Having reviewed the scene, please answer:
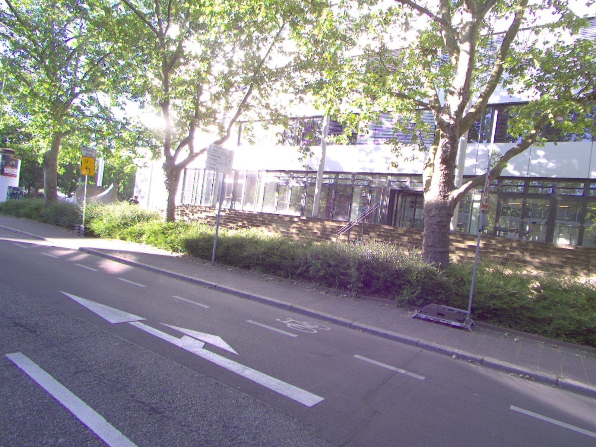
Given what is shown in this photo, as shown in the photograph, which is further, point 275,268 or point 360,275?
point 275,268

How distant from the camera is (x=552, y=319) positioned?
6.93m

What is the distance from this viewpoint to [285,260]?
34.2ft

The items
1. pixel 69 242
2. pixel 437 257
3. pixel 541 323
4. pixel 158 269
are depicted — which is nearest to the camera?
pixel 541 323

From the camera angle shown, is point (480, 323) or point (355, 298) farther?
point (355, 298)

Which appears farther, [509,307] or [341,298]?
[341,298]

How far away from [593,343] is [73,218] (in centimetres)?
1866

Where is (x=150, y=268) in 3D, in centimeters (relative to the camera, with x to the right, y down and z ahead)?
(-399, 119, 1028)

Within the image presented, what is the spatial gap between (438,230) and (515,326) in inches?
99.9

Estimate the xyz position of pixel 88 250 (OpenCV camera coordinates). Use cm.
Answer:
(-664, 85, 1219)

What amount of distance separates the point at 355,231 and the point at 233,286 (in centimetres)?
975

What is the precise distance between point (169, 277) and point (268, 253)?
2806 millimetres

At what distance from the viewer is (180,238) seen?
1289 centimetres

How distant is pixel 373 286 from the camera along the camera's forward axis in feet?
28.6

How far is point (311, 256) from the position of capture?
9730 millimetres

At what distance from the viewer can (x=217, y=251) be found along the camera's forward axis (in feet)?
39.1

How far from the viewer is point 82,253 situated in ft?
39.7

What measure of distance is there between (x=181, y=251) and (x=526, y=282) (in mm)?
10444

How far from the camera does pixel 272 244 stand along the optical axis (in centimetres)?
1154

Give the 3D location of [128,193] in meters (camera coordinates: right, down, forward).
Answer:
(-24.30, -4.17, 54.92)

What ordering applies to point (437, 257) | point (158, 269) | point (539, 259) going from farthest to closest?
point (539, 259) > point (158, 269) > point (437, 257)

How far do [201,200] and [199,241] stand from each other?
2069 centimetres

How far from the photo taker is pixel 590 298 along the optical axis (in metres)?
7.12
